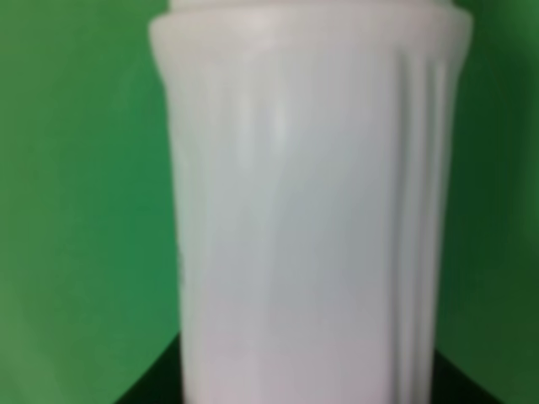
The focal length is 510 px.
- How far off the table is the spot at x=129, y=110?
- 0.0 cm
